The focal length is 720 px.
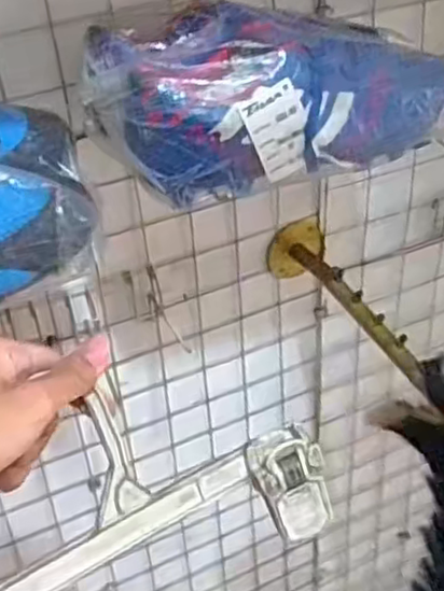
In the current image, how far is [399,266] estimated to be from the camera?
864 mm

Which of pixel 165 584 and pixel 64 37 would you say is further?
pixel 165 584

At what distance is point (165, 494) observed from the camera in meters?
0.398

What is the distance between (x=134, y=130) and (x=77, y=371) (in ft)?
0.589

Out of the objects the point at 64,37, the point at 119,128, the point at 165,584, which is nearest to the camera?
the point at 119,128

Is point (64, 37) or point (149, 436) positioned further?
point (149, 436)

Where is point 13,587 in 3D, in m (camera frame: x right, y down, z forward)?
(-0.102, 0.141, 0.366)

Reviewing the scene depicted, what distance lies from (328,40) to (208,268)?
12.73 inches

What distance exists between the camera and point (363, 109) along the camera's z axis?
19.28 inches

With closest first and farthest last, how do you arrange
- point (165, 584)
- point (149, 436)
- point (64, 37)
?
point (64, 37), point (149, 436), point (165, 584)

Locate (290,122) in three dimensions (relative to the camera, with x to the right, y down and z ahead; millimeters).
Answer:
(45, -116, 468)

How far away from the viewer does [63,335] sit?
71.4cm

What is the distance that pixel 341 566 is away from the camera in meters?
1.207

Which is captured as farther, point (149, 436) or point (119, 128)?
point (149, 436)

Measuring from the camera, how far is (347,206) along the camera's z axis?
0.783 metres

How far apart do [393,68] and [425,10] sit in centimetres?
23.4

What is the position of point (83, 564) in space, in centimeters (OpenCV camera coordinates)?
(-7.1, 13.6, 38.4)

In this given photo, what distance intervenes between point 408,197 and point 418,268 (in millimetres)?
107

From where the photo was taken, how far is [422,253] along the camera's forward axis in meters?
0.871

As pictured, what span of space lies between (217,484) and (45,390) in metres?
0.118

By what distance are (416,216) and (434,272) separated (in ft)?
0.323

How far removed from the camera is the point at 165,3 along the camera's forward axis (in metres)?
0.571

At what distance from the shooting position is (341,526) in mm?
1130
